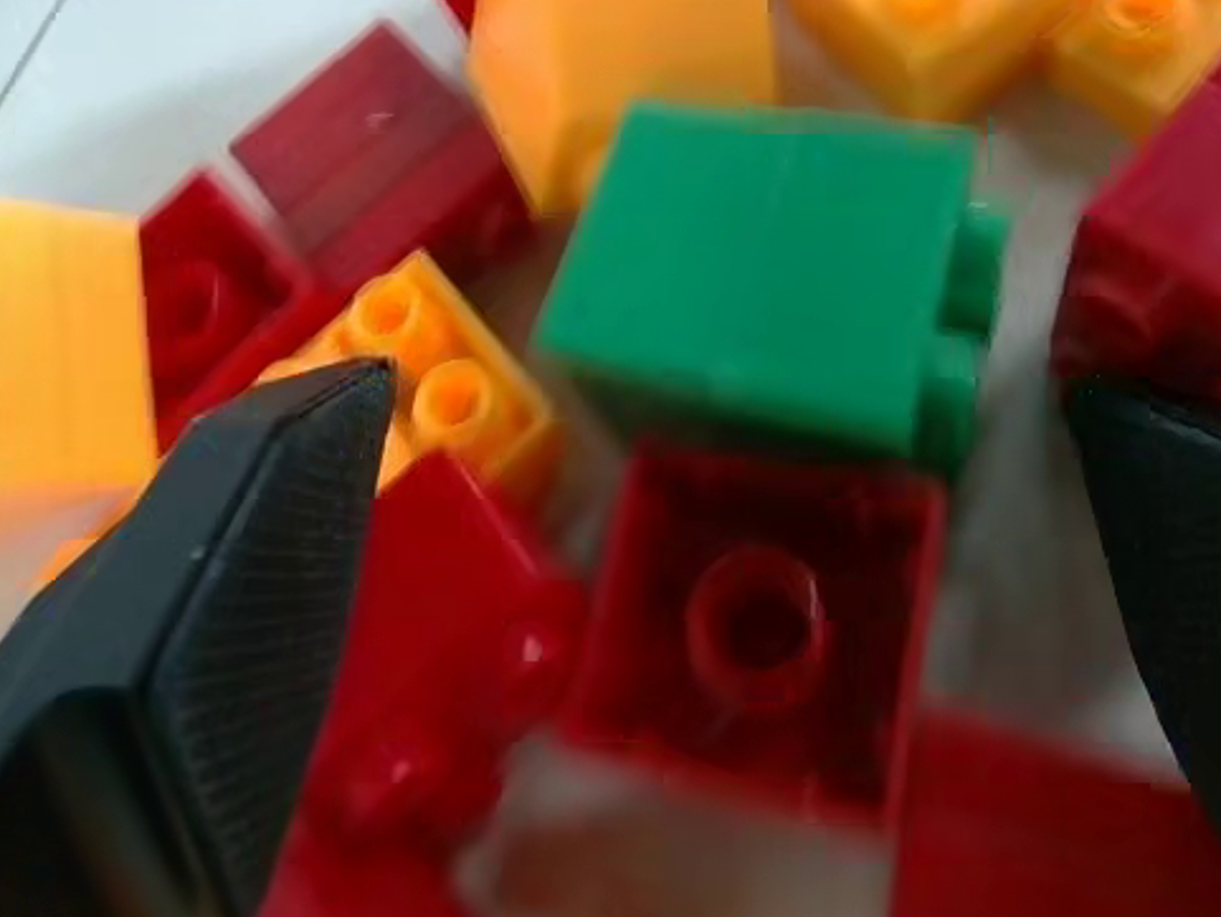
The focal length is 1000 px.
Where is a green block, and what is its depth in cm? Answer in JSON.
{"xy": [778, 279], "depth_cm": 9.1}
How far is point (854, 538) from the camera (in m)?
0.09
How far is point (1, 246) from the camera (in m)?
0.11
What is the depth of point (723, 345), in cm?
9.0
